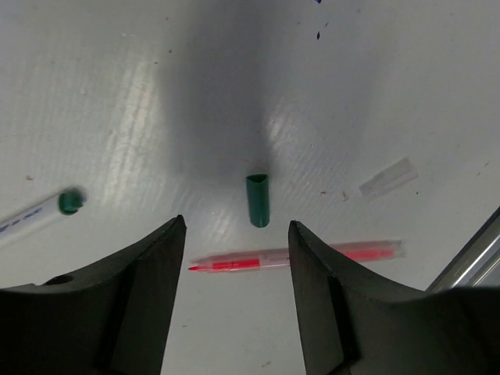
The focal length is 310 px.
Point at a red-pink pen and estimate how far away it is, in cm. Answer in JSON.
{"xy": [373, 250], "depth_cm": 21.2}
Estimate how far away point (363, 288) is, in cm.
6.8
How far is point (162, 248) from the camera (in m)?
0.109
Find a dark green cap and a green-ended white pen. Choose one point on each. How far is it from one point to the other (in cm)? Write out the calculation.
Dark green cap: pixel (258, 183), depth ≈ 17.1 cm
Green-ended white pen: pixel (63, 205), depth ≈ 16.4 cm
Gap in the image plane ≈ 10.6 cm
Depth gap = 17.1 - 16.4 = 0.7 cm
Straight-line distance = √(gap in the image plane² + depth gap²) = √(10.6² + 0.7²) = 10.6 cm
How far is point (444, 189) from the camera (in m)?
0.196
